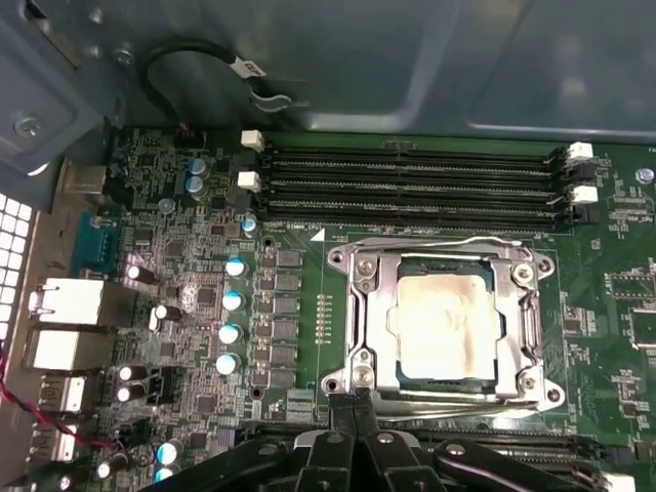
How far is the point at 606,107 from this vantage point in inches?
6.77

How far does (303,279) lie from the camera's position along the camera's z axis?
183 mm

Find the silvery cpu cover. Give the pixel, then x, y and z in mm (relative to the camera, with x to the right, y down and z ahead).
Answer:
(371,309), at (19, 25, 174)

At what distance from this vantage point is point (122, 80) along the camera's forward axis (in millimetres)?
157

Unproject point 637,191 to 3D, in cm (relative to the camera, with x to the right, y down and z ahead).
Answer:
(14.9, -2.8, 19.2)

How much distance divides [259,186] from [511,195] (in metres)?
0.116

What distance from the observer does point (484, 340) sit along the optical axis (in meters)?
0.169

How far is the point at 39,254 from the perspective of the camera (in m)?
0.155

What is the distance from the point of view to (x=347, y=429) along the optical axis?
0.126 meters

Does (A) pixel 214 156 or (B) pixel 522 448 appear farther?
(A) pixel 214 156

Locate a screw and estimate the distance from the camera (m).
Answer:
[363,376], 0.169 m

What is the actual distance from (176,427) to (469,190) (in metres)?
0.167

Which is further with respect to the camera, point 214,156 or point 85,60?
point 214,156

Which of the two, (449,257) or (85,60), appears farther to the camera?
(449,257)

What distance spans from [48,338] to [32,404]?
0.028m

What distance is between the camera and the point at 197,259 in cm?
18.6

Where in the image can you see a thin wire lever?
(474, 241)

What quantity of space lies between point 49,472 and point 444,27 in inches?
8.61

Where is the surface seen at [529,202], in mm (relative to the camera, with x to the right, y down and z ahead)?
(94, -22, 188)

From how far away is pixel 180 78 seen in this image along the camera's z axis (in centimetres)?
16.4
